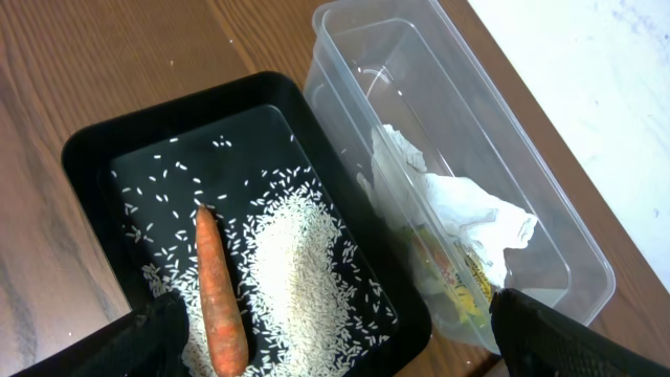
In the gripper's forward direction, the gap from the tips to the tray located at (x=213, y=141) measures twenty-two centimetres.
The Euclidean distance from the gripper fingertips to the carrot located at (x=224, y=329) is eighteen centimetres.
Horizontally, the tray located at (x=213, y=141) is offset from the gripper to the left.
